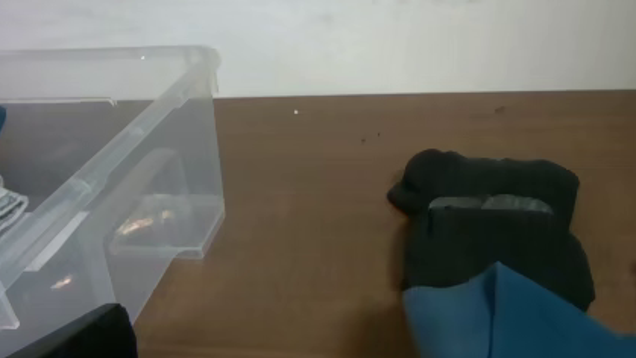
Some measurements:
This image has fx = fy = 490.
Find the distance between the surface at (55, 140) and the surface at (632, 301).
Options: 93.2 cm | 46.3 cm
46.3 cm
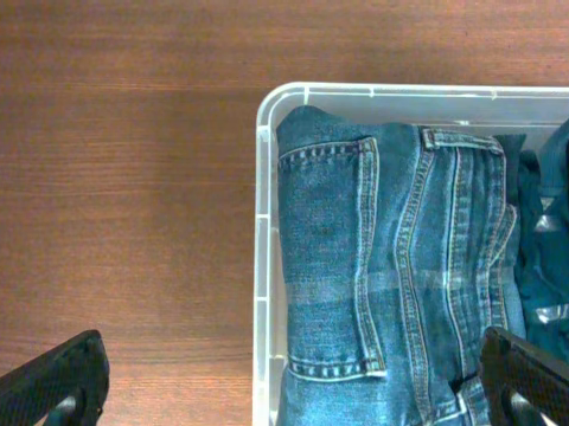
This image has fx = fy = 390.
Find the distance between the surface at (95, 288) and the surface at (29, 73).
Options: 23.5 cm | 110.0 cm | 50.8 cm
23.5 cm
